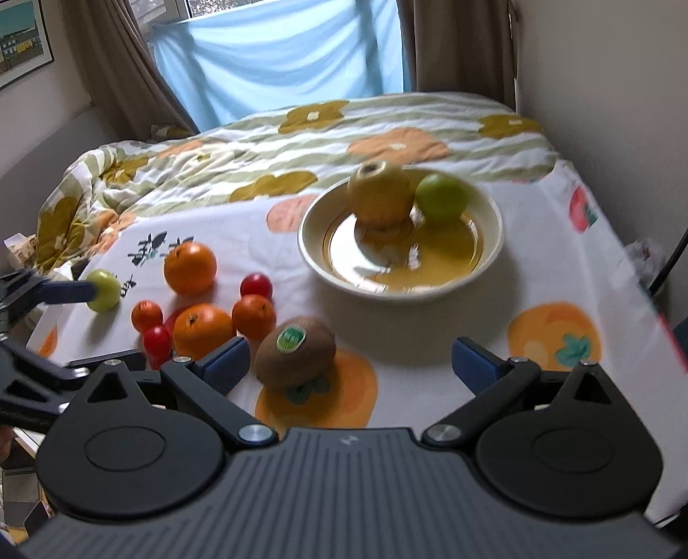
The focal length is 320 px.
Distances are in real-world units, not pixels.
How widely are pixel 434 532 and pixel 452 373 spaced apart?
0.664ft

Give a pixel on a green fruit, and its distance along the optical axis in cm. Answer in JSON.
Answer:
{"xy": [443, 198], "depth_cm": 30.2}

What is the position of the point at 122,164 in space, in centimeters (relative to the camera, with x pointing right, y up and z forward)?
(-104.3, 46.6, 116.0)

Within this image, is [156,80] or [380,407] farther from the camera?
[156,80]

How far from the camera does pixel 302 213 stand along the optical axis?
0.396 m

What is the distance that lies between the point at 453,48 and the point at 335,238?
4.375ft

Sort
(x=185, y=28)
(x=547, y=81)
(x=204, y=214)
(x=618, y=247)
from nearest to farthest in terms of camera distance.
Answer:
1. (x=618, y=247)
2. (x=204, y=214)
3. (x=547, y=81)
4. (x=185, y=28)

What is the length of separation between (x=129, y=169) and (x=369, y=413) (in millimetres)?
1409

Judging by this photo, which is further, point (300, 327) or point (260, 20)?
point (260, 20)

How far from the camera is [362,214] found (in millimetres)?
325

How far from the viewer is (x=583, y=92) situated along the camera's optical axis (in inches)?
27.58

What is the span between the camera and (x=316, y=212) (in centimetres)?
34.2

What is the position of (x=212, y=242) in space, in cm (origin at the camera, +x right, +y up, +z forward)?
(-17.5, 3.0, 38.8)

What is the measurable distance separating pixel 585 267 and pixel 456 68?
1.350 m

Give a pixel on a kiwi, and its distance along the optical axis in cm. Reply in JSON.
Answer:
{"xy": [297, 352], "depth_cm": 21.6}

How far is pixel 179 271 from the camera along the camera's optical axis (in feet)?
0.970

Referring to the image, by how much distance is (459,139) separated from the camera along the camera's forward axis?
877mm

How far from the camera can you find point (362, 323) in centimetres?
26.7

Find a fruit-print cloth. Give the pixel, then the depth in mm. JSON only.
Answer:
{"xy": [430, 326], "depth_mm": 253}

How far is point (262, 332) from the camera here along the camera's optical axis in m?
0.257

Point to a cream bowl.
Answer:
(318, 254)

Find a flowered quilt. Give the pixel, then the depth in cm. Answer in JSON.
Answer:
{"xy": [300, 137], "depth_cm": 105.5}

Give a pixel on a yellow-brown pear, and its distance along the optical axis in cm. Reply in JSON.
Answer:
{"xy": [379, 198], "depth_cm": 31.0}
